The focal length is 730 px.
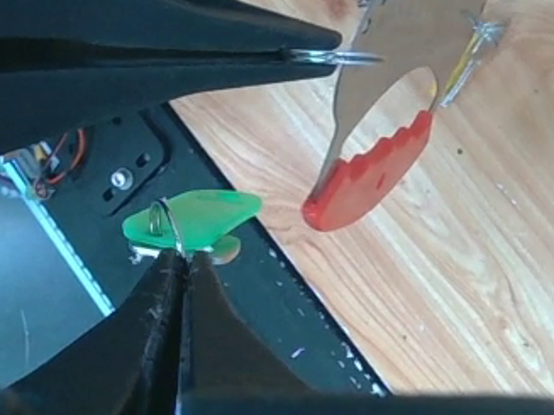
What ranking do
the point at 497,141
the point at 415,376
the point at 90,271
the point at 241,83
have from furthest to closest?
the point at 90,271 → the point at 415,376 → the point at 497,141 → the point at 241,83

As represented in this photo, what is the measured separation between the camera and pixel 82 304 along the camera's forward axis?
0.492m

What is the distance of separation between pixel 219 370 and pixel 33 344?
47.2 cm

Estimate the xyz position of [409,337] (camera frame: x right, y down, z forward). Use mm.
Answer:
(70, 70, 407)

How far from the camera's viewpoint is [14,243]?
50.8cm

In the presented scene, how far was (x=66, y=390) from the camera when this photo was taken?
76mm

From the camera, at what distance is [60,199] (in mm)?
482

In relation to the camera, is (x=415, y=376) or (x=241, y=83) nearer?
(x=241, y=83)

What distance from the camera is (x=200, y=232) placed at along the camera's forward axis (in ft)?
0.534

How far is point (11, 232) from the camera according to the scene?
1.666 feet

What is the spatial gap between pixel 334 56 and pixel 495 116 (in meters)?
0.209

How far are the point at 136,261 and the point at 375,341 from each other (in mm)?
157

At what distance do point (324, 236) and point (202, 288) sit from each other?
0.301 m

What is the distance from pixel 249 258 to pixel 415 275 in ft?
0.320

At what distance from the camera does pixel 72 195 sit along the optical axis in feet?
1.566

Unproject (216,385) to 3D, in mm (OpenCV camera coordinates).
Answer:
(-7, 19, 80)

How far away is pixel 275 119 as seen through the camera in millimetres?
414

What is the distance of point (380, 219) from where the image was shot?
40.1cm

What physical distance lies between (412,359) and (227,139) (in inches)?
6.32

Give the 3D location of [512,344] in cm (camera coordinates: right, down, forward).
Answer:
(11.8, 6.9, 38.6)

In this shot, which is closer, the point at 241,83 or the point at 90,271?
the point at 241,83

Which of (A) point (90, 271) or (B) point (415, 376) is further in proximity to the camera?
(A) point (90, 271)

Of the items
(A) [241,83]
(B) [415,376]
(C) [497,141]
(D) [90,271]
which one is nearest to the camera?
(A) [241,83]
